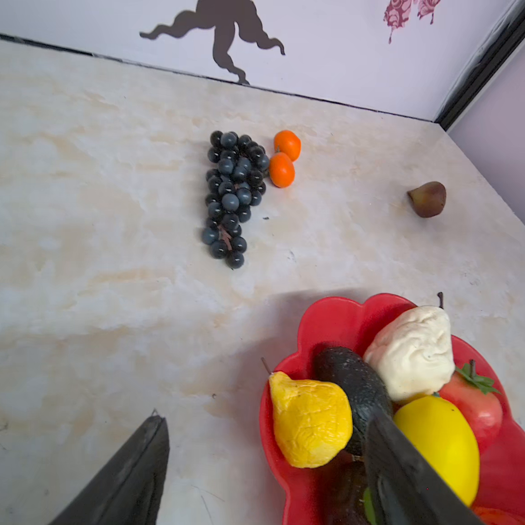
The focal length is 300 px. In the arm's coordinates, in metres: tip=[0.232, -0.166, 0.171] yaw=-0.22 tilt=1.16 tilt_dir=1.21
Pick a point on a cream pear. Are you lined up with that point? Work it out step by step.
Cream pear: pixel (411, 347)
Spot straight below the gripper: (193, 480)
Gap right in the image ~ 0.164 m
Gap up in the image ~ 0.086 m
Image right, in the arm's axes = (cos(yaw), sin(yaw)) = (cos(-0.22), sin(-0.22)) = (0.976, -0.218)
Image up, in the arm's axes = (-sin(yaw), cos(yaw)) = (0.218, 0.976)
Move = gap right * image right + gap up * image up = 0.164 * (0.976, -0.218) + 0.086 * (0.218, 0.976) = (0.179, 0.048) m
New position = tip + move = (0.232, -0.166) + (0.179, 0.048) = (0.411, -0.118) m
Length of the move = sqrt(0.179**2 + 0.048**2) = 0.185 m
Lined up (within 0.02 m)? 0.185 >= 0.02, so no
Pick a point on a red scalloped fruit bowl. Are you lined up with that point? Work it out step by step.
Red scalloped fruit bowl: pixel (520, 470)
Spot straight below the gripper: (193, 480)
Gap right in the image ~ 0.279 m
Gap up in the image ~ 0.008 m
Image right, in the arm's axes = (cos(yaw), sin(yaw)) = (cos(-0.22), sin(-0.22)) = (0.976, -0.218)
Image up, in the arm's axes = (-sin(yaw), cos(yaw)) = (0.218, 0.976)
Move = gap right * image right + gap up * image up = 0.279 * (0.976, -0.218) + 0.008 * (0.218, 0.976) = (0.274, -0.053) m
New position = tip + move = (0.232, -0.166) + (0.274, -0.053) = (0.506, -0.219) m
Length of the move = sqrt(0.274**2 + (-0.053)**2) = 0.279 m
Lined up (within 0.02 m)? 0.279 >= 0.02, so no
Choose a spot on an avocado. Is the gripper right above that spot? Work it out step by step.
Avocado: pixel (350, 377)
Spot straight below the gripper: (193, 480)
Gap right in the image ~ 0.110 m
Gap up in the image ~ 0.063 m
Image right, in the arm's axes = (cos(yaw), sin(yaw)) = (cos(-0.22), sin(-0.22)) = (0.976, -0.218)
Image up, in the arm's axes = (-sin(yaw), cos(yaw)) = (0.218, 0.976)
Move = gap right * image right + gap up * image up = 0.110 * (0.976, -0.218) + 0.063 * (0.218, 0.976) = (0.121, 0.038) m
New position = tip + move = (0.232, -0.166) + (0.121, 0.038) = (0.353, -0.128) m
Length of the move = sqrt(0.121**2 + 0.038**2) = 0.127 m
Lined up (within 0.02 m)? 0.127 >= 0.02, so no
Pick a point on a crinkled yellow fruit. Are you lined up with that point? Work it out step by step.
Crinkled yellow fruit: pixel (309, 425)
Spot straight below the gripper: (193, 480)
Gap right in the image ~ 0.061 m
Gap up in the image ~ 0.024 m
Image right, in the arm's axes = (cos(yaw), sin(yaw)) = (cos(-0.22), sin(-0.22)) = (0.976, -0.218)
Image up, in the arm's axes = (-sin(yaw), cos(yaw)) = (0.218, 0.976)
Move = gap right * image right + gap up * image up = 0.061 * (0.976, -0.218) + 0.024 * (0.218, 0.976) = (0.065, 0.010) m
New position = tip + move = (0.232, -0.166) + (0.065, 0.010) = (0.297, -0.156) m
Length of the move = sqrt(0.065**2 + 0.010**2) = 0.066 m
Lined up (within 0.02 m)? 0.066 >= 0.02, so no
